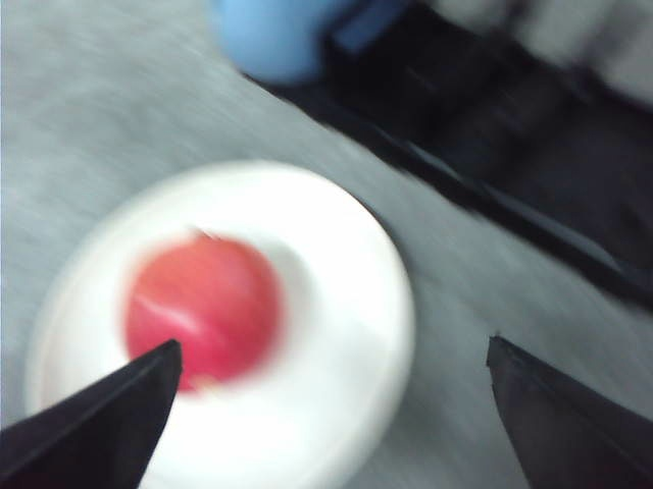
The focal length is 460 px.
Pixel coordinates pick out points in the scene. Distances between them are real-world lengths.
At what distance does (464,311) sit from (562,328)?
47 mm

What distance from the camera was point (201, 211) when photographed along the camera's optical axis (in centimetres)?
29.6

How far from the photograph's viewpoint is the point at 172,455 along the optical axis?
0.760ft

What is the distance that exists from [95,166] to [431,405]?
0.943 feet

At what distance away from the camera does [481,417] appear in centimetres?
21.9

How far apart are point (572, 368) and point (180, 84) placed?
0.34m

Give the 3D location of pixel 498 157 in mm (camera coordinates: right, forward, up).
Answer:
(92, 262, 49)

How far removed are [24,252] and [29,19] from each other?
282mm

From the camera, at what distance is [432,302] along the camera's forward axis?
0.820ft

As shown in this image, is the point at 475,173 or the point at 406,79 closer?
the point at 475,173

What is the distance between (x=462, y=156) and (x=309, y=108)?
11.7 cm

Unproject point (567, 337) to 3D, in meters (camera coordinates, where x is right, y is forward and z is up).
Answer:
(0.114, 0.229, -0.047)

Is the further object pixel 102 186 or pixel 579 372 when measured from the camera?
pixel 102 186

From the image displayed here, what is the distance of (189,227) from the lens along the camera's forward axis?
0.979 ft

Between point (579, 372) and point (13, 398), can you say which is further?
point (13, 398)

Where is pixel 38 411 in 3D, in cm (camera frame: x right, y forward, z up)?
(-15.9, 24.8, -9.0)

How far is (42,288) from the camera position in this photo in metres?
0.30

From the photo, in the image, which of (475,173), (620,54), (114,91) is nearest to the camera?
(475,173)

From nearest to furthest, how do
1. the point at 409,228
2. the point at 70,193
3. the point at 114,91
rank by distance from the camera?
1. the point at 409,228
2. the point at 70,193
3. the point at 114,91

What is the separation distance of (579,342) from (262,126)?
0.24 m

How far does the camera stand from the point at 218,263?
200 millimetres

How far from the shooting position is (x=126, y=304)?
8.01 inches

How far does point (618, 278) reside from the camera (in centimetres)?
22.2
